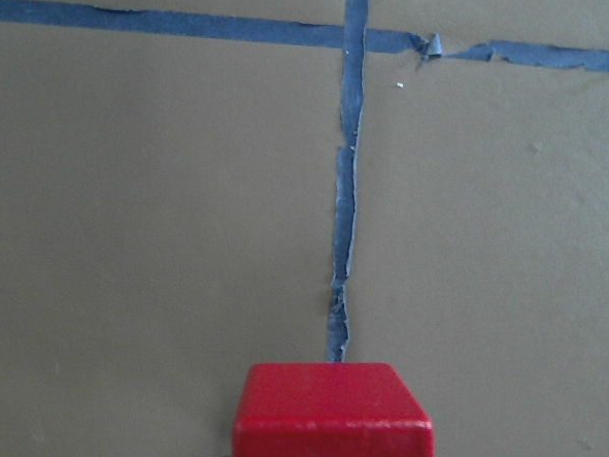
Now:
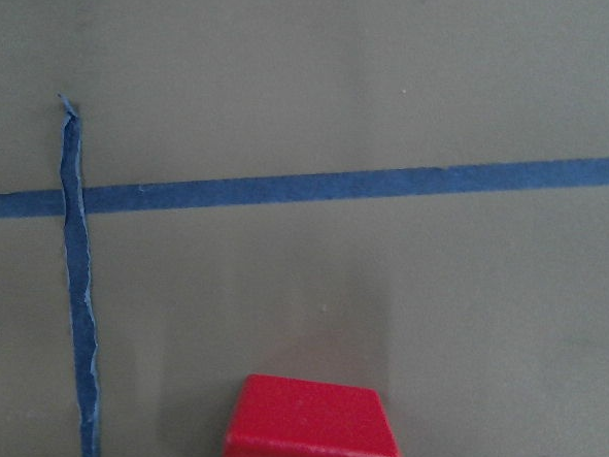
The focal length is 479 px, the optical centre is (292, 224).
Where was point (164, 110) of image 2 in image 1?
out of view
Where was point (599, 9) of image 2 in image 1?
out of view
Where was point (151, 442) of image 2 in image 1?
out of view
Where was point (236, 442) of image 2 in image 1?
moved
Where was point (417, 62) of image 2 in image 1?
out of view
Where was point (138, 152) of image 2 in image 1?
out of view
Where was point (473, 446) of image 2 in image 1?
out of view
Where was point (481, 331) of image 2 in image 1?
out of view
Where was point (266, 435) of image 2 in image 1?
moved
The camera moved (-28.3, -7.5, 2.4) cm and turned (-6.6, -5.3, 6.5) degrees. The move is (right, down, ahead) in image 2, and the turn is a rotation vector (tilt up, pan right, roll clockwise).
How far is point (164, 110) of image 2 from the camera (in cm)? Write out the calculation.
In image 1: out of view, so can't triangulate
Depth ≈ 17.7 cm
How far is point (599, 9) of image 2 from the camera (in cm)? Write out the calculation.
In image 1: out of view, so can't triangulate
Depth ≈ 17.1 cm
